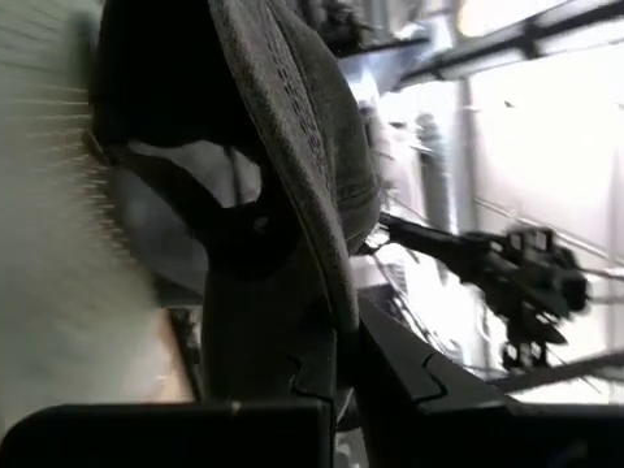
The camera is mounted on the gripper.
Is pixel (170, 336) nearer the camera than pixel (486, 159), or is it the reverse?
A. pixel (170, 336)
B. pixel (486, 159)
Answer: A
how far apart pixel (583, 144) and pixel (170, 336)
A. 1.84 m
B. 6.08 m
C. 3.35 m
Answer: C
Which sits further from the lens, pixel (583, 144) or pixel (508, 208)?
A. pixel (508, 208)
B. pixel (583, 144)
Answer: A
